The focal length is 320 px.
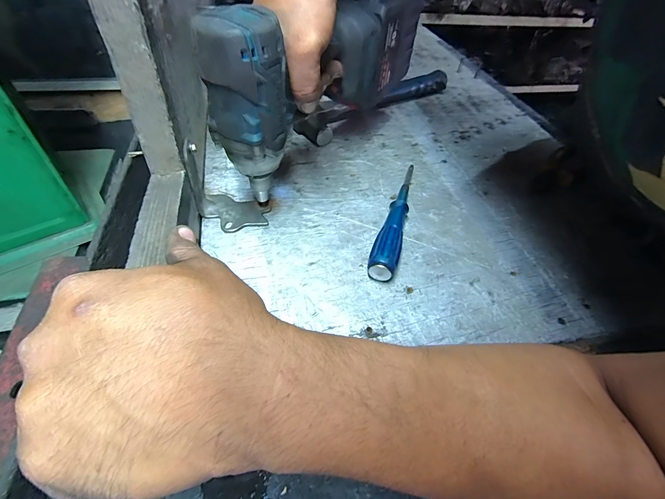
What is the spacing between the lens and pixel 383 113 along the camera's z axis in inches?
21.48

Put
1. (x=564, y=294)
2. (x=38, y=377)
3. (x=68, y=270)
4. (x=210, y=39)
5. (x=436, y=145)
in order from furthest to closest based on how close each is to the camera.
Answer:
1. (x=436, y=145)
2. (x=68, y=270)
3. (x=564, y=294)
4. (x=210, y=39)
5. (x=38, y=377)

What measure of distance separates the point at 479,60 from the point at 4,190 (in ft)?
7.112

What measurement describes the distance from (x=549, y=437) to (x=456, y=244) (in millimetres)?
223

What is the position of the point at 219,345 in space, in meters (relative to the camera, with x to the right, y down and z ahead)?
(-0.047, 0.040, 0.135)

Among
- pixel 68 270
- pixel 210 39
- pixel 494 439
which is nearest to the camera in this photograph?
pixel 494 439

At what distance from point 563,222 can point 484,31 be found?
1.991 m

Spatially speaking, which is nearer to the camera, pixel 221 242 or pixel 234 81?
pixel 234 81

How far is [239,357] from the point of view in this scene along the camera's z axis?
0.133 m

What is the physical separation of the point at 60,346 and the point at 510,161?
54.0 cm

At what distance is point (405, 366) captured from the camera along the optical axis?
0.154 metres

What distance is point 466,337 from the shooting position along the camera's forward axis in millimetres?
279

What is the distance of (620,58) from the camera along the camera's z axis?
24.5 cm

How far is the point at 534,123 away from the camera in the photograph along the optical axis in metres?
0.568

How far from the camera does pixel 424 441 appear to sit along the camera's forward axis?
0.146m

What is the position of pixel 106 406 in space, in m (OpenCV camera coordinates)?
(-0.086, 0.060, 0.123)

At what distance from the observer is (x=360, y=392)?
139 millimetres

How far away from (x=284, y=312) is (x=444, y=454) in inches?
6.58

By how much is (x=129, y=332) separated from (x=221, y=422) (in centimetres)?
5.3

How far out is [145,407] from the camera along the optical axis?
0.412ft

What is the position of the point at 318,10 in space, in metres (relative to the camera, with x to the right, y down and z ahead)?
(-0.011, -0.184, 0.249)

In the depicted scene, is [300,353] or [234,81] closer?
[300,353]

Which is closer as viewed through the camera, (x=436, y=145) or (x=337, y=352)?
(x=337, y=352)
